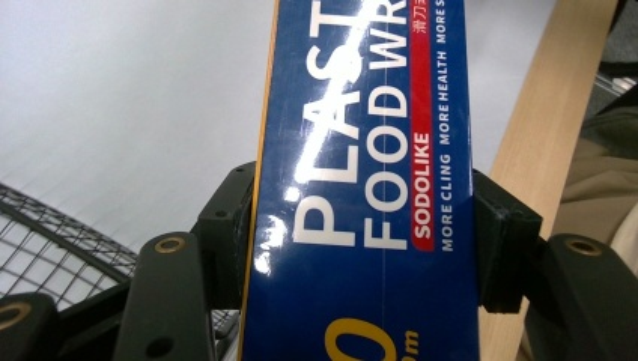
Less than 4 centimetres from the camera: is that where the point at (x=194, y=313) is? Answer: no
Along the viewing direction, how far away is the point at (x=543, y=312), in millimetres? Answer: 66
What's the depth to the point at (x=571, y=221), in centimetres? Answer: 28.3
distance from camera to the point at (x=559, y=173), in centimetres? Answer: 28.6
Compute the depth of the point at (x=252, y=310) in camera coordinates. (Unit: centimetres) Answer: 7.6
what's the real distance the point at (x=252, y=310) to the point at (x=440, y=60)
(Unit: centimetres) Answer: 8.3
